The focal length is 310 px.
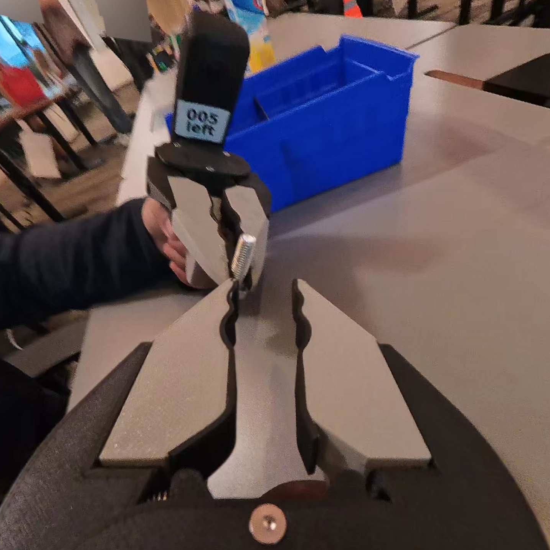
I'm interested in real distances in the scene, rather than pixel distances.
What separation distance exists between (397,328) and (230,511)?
0.209 metres

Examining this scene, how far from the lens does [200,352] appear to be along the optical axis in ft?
0.287

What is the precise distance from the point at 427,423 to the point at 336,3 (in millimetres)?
2433

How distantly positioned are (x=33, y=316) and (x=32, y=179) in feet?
16.098

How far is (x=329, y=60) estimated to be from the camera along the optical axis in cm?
49.1

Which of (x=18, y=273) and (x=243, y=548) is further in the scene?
(x=18, y=273)

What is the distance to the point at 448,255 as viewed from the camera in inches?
10.58

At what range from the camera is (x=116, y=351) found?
0.302 metres

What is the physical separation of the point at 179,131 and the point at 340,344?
0.240 metres

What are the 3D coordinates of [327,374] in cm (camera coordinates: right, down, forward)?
(1.4, 2.8, 8.1)

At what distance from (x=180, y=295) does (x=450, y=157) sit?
1.110ft

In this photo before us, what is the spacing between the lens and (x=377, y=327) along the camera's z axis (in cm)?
23.6

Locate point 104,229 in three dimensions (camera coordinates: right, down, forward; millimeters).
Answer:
(-184, -45, 336)

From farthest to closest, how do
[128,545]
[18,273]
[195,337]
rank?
1. [18,273]
2. [195,337]
3. [128,545]

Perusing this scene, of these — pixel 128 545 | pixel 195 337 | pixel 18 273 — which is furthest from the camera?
pixel 18 273

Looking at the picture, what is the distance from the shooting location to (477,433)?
66 millimetres

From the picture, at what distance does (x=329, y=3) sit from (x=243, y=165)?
2.298 meters

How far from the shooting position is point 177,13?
5.257 ft

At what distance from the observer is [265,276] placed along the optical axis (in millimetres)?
318

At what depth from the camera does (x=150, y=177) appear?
21.5 cm

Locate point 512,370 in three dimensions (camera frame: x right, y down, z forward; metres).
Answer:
(0.145, 0.060, 0.187)
